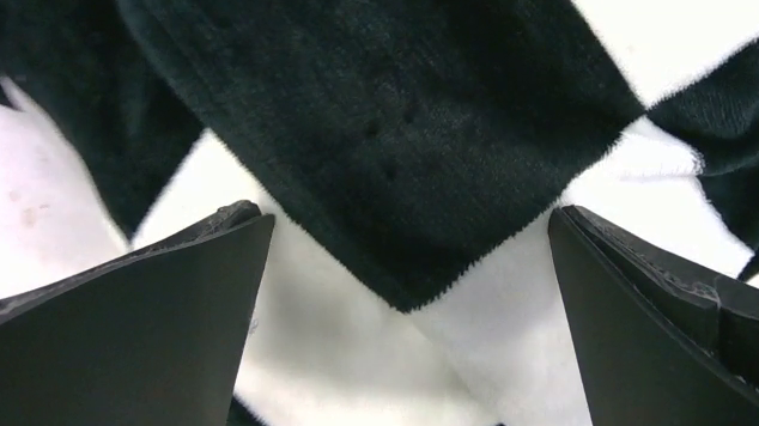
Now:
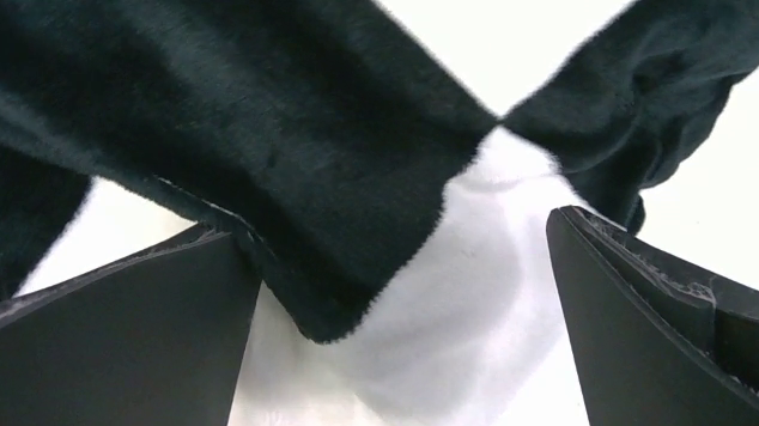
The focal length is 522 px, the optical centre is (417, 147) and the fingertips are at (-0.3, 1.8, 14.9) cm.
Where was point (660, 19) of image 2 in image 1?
out of view
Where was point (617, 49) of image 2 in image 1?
out of view
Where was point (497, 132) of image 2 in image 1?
[640, 121]
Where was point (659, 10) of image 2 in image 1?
out of view
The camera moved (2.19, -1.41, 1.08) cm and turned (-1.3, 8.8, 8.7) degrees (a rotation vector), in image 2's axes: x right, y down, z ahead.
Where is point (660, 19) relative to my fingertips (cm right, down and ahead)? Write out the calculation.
Same point in image 1: out of view, so can't triangulate
Estimated depth ≈ 14.7 cm
Right of the camera = (x − centre x) × depth ÷ focal length = (660 − 417) × 14.7 ÷ 522 = 6.8 cm
Down from the camera = (y − centre y) × depth ÷ focal length = (19 − 147) × 14.7 ÷ 522 = -3.6 cm
From the fingertips = (right, down, depth) − fingertips = (6.8, -3.6, 14.7) − (-0.3, 1.8, 14.9) = (7.1, -5.4, -0.2) cm
Is that point where the fingertips would close? no
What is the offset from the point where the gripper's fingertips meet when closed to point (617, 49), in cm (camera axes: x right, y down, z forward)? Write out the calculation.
Same point in image 1: out of view, so can't triangulate
Estimated depth ≈ 14.5 cm
Right of the camera = (x − centre x) × depth ÷ focal length = (617 − 417) × 14.5 ÷ 522 = 5.6 cm
Down from the camera = (y − centre y) × depth ÷ focal length = (49 − 147) × 14.5 ÷ 522 = -2.7 cm
From the fingertips = (right, down, depth) − fingertips = (5.6, -2.7, 14.5) − (-0.3, 1.8, 14.9) = (5.9, -4.5, -0.4) cm
Is that point where the fingertips would close? no
